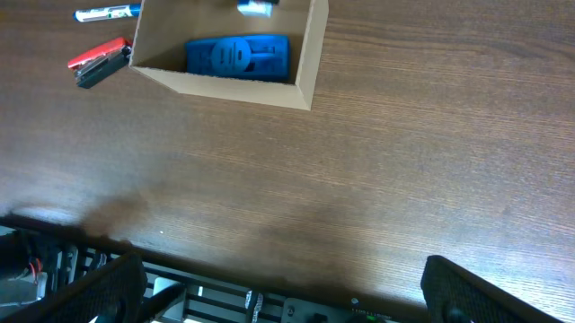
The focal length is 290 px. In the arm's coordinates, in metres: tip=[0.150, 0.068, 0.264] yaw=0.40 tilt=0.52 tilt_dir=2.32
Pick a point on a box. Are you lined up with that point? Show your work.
Box: at (176, 21)
Where the gripper would land: (328, 200)
Gap right in the picture ≈ -0.190 m
Gap up in the picture ≈ 0.228 m
Picture right, in the arm's axes = (cos(yaw), sin(yaw)) = (cos(0.40), sin(0.40)) = (0.921, 0.389)
Picture up, in the arm's axes = (-sin(yaw), cos(yaw)) = (-0.389, 0.921)
Move = gap right · picture right + gap up · picture up = -0.190 · (0.921, 0.389) + 0.228 · (-0.389, 0.921) = (-0.264, 0.136) m
Target = tip + move = (0.150, 0.068) + (-0.264, 0.136) = (-0.114, 0.204) m
Distance to move = √((-0.264)² + 0.136²) = 0.297 m
Lined up (within 0.02 m)? 0.297 ≥ 0.02, so no
